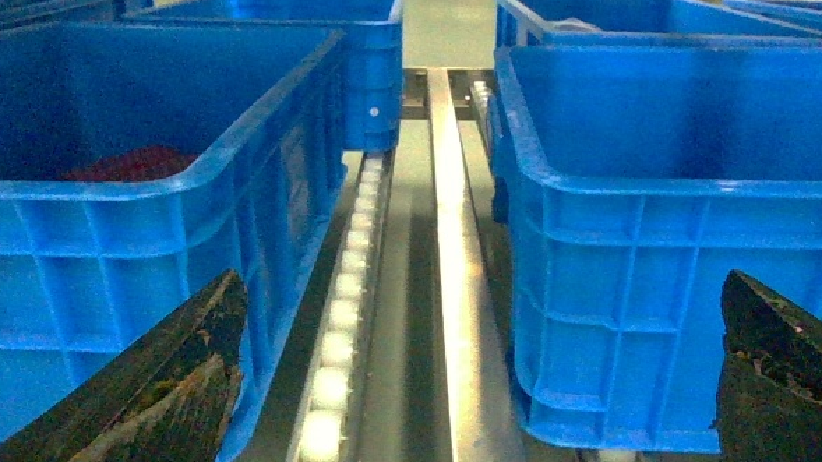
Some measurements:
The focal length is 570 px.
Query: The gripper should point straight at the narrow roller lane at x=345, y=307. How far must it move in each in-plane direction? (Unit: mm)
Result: Left by 79 mm / down by 248 mm.
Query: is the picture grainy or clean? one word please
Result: grainy
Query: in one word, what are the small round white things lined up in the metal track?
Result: rollers
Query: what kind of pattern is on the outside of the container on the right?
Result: it has raised ribs that cross to make a grid.
